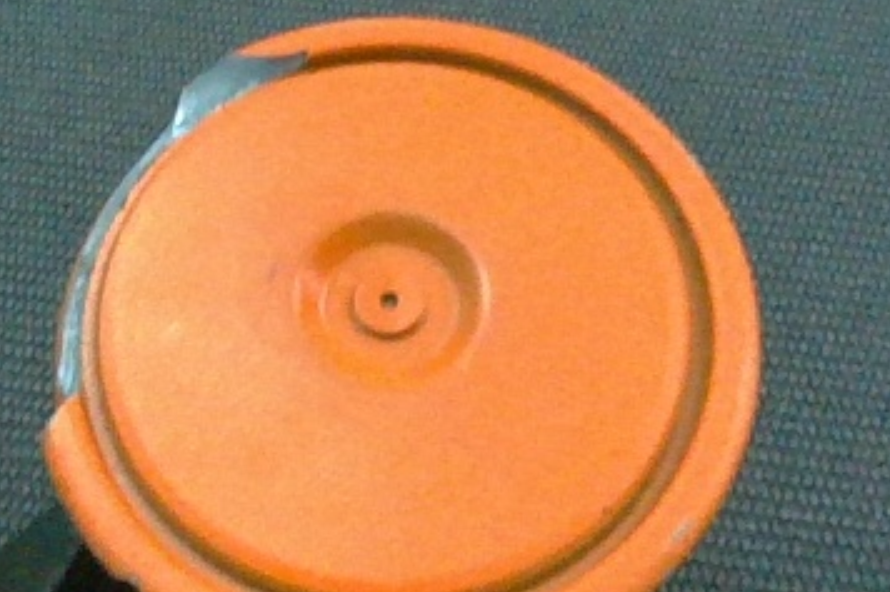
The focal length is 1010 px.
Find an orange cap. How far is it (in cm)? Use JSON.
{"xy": [413, 355], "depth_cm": 7.0}
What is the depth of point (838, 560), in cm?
13.2
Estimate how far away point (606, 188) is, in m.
0.07
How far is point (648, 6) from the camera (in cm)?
18.2
